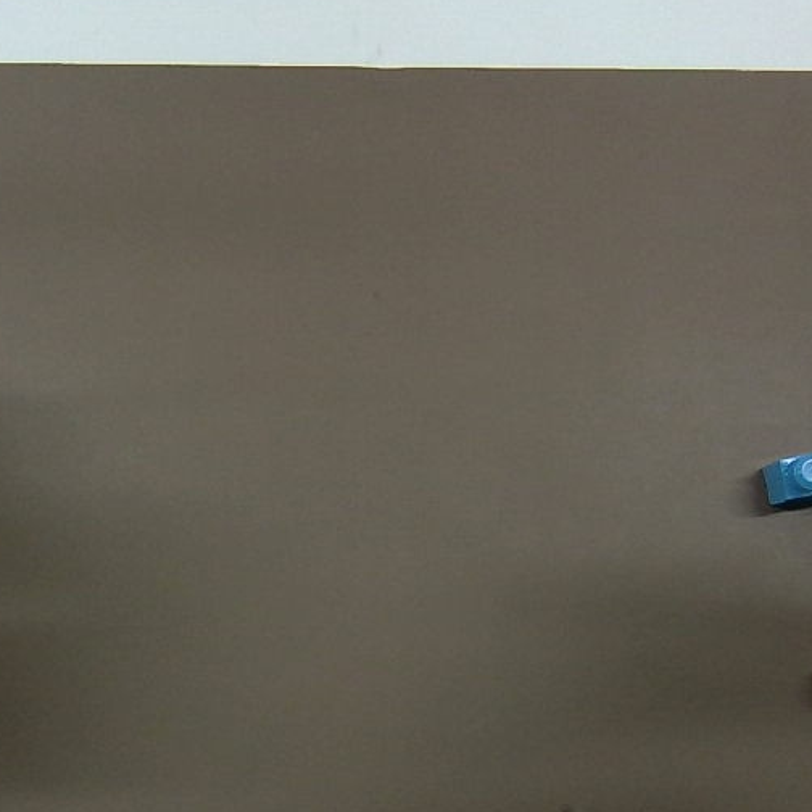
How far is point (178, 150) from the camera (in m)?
0.891
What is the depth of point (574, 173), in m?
0.888
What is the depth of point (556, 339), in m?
0.879
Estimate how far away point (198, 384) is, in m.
0.877
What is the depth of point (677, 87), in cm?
89.7
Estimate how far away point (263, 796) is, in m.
0.837
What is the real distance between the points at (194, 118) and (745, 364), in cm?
48.4
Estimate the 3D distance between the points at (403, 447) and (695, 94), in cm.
37.4
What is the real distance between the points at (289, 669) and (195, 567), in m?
0.107
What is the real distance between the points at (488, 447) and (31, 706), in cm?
40.7
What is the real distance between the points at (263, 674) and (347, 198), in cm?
38.5
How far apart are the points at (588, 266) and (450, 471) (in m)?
0.200
